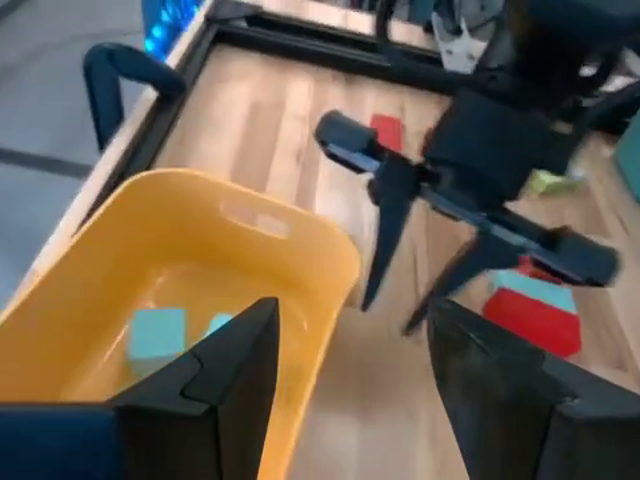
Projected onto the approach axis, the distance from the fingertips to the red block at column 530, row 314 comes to 0.176 m.
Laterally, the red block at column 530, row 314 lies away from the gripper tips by 0.140 m to the right.
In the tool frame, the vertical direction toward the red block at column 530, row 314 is down.
